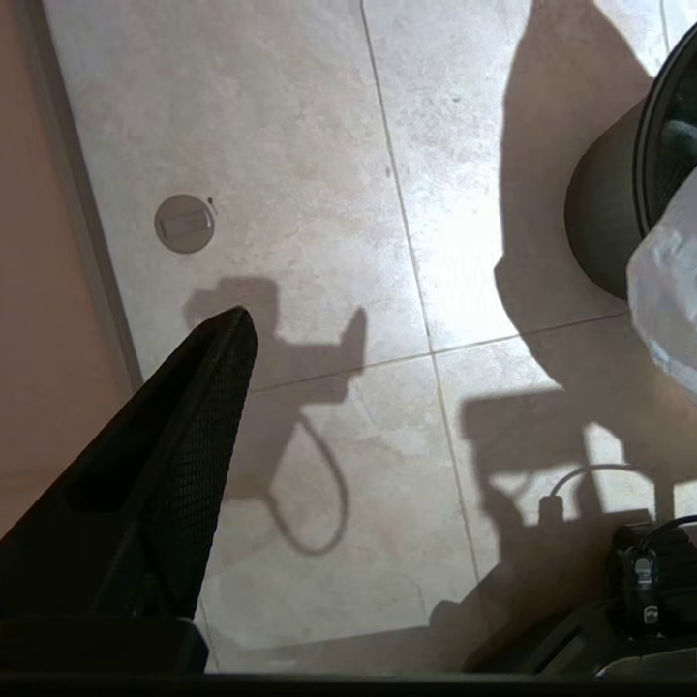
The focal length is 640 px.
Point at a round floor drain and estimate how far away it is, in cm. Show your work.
Position in the image: (184, 223)
Endpoints: (154, 224), (215, 224)
Span in the image = 215 - 154 = 61 px
Physical span ≈ 6.1 cm
Distance = focal length × physical span / span in the image = 640 × 6.1 / 61 = 64.0 cm
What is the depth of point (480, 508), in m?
0.709
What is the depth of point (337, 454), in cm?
69.0
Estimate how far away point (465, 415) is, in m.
0.695
